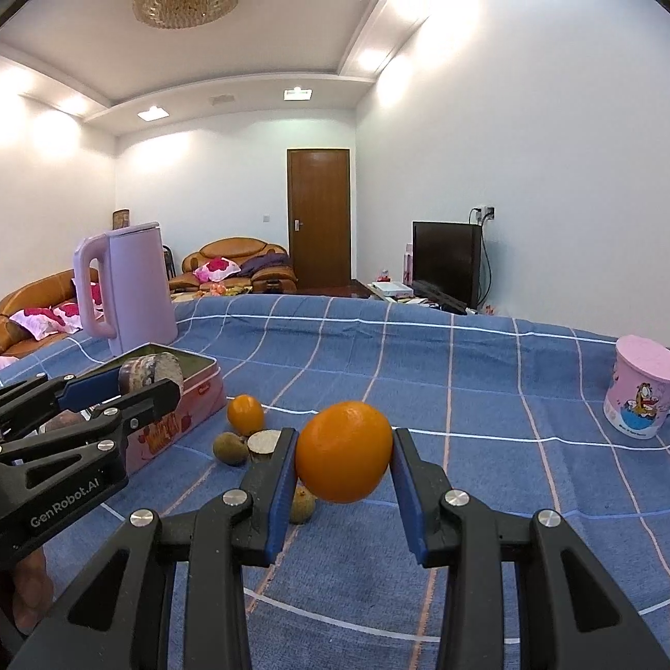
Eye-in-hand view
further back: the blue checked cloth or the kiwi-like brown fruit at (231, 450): blue checked cloth
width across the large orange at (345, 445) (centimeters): 3.3
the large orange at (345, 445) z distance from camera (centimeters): 10.3
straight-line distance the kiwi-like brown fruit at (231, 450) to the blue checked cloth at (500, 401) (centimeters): 27.3
